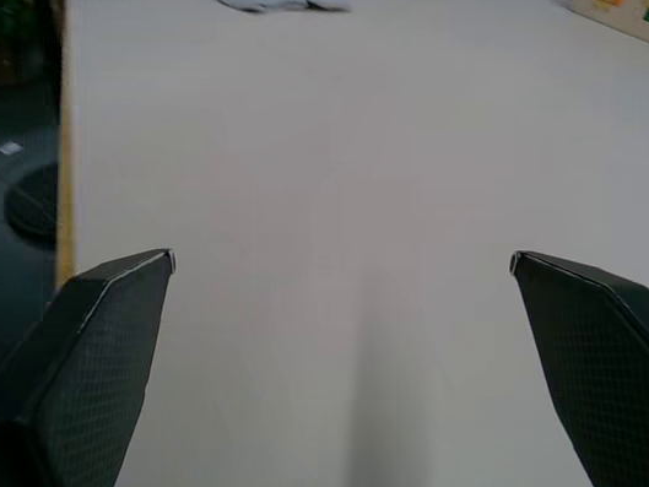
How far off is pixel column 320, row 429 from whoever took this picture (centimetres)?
Its depth is about 13.9 cm.
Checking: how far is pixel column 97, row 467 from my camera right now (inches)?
It's roughly 2.6 in from the lens.
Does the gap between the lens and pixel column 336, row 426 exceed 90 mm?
yep
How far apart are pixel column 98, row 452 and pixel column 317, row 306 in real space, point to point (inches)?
~4.4 in
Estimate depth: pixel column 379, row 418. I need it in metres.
Around 0.143 m.
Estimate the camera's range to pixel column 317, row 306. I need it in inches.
6.8 in from the camera.
